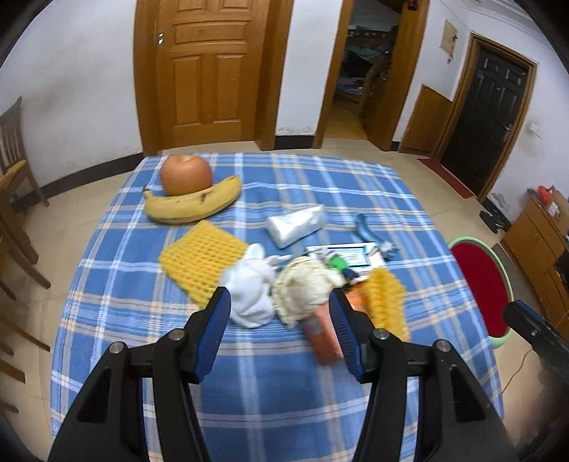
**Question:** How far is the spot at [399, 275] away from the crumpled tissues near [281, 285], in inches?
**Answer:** 6.4

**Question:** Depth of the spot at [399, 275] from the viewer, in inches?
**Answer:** 9.7

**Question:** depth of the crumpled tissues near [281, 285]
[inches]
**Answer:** 7.1

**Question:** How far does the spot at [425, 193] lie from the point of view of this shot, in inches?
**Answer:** 62.9

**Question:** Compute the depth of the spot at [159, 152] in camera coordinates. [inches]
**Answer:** 56.2

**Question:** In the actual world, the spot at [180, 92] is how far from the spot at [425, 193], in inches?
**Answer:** 83.3

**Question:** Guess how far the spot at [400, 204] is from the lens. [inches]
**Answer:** 13.9

